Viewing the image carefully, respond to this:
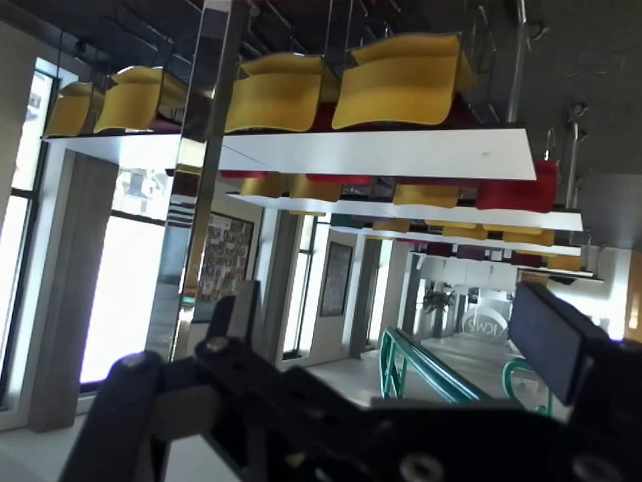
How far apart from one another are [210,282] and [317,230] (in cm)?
238.7

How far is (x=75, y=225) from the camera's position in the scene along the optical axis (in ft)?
11.558

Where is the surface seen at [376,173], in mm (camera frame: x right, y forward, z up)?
(305, 2586, 376)

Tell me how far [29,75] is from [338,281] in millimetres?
5357

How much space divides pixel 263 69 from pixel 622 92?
7.282ft

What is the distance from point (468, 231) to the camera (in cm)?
490.8

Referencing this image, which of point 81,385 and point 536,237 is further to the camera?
point 536,237

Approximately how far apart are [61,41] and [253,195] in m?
1.871

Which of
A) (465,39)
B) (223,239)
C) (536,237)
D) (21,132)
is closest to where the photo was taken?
(465,39)

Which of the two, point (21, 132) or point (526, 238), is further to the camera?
point (526, 238)

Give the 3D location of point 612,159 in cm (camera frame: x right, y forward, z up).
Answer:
(248.4, 408.5, 69.6)

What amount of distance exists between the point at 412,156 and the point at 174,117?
5.438 feet

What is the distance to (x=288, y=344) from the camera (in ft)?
22.510

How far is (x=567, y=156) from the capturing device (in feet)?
12.169

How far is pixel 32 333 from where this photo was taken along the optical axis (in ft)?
11.108

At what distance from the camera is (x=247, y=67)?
83.17 inches

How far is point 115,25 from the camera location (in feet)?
9.221

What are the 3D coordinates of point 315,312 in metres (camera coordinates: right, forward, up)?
(-0.095, 7.075, -1.111)

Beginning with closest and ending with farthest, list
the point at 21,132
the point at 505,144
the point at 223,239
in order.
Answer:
the point at 505,144, the point at 21,132, the point at 223,239

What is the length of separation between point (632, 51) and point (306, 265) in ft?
16.728

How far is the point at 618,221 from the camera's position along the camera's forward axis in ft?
20.743

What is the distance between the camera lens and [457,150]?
1.978 meters
